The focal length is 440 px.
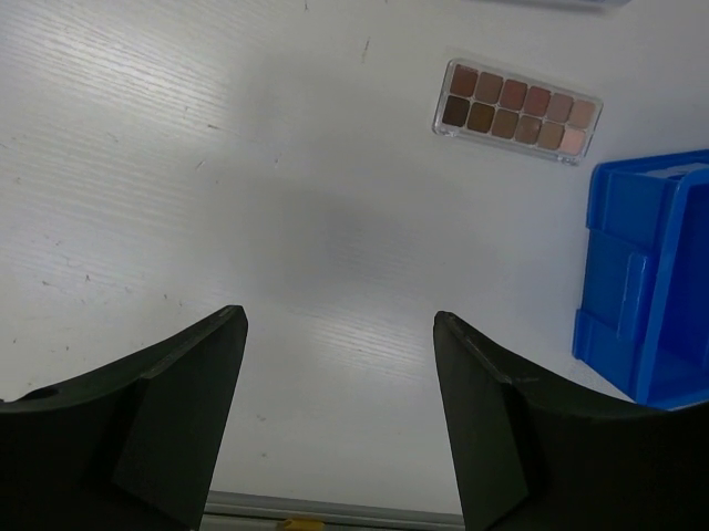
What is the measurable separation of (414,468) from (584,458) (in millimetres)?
412

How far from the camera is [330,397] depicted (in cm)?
37.4

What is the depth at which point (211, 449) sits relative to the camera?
0.117 m

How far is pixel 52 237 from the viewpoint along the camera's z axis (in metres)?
0.280

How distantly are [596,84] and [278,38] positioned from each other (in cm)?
24.2

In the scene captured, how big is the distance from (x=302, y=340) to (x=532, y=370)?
0.271 meters

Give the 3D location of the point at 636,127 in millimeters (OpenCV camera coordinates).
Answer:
(232, -117, 353)

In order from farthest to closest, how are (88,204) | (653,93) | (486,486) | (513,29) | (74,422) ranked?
(653,93)
(513,29)
(88,204)
(486,486)
(74,422)

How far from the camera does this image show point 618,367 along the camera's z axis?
0.364 metres

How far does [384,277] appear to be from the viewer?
34.6 cm

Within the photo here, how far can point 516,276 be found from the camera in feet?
1.232

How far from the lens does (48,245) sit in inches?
11.08

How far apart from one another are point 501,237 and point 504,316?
76 millimetres

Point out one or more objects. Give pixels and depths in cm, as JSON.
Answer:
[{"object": "palette", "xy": [515, 111], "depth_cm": 32.1}]

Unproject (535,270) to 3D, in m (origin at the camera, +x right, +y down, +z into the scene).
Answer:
(0.158, 0.001, 0.379)

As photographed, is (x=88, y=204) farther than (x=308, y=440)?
No

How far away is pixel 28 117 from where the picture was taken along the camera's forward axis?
0.256m

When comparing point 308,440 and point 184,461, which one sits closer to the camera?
point 184,461
